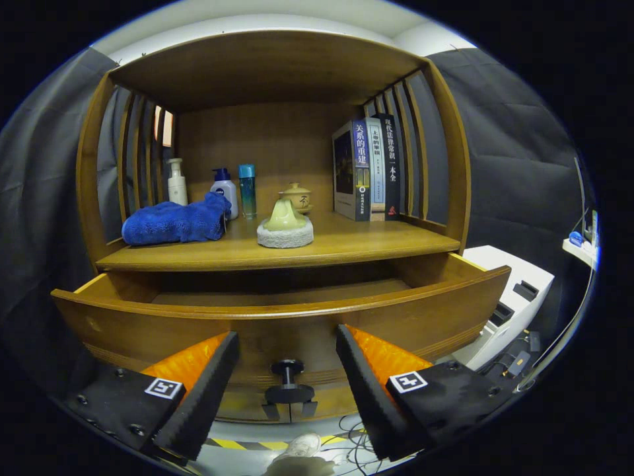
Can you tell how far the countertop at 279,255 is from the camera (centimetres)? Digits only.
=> 22.9
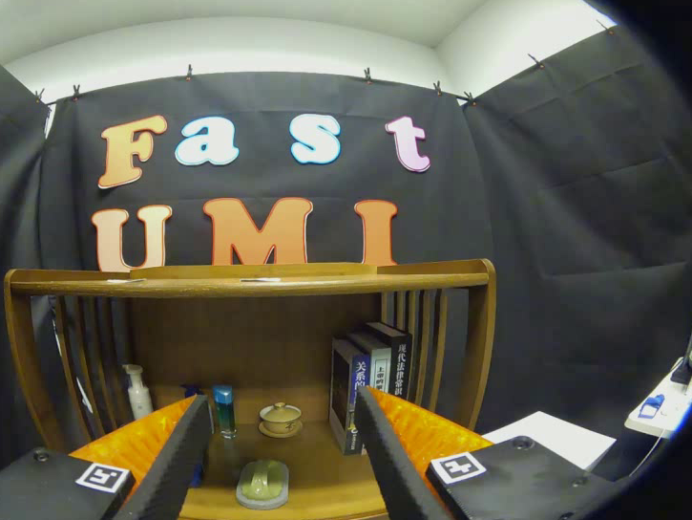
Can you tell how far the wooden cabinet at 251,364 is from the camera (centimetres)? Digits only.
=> 57.2
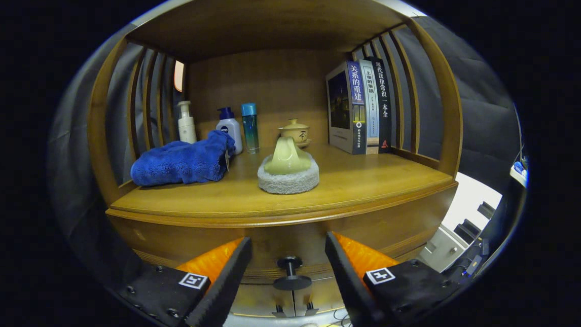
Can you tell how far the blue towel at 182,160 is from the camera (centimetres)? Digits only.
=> 18.8
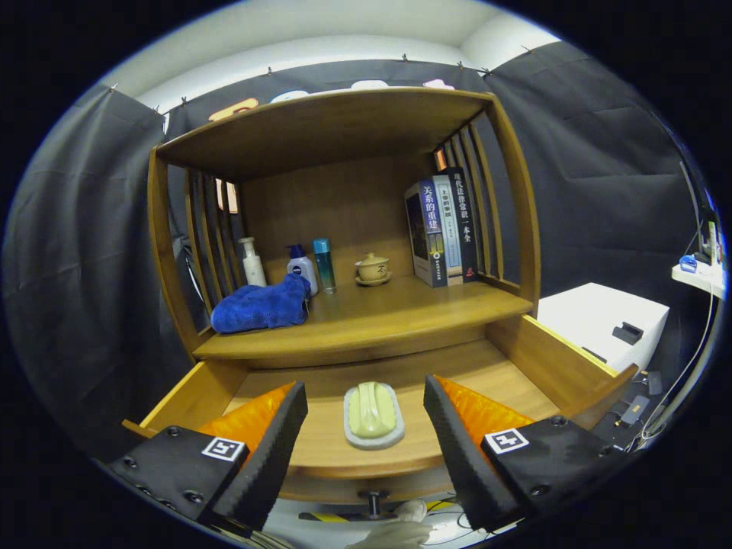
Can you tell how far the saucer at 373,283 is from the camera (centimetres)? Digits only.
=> 55.7
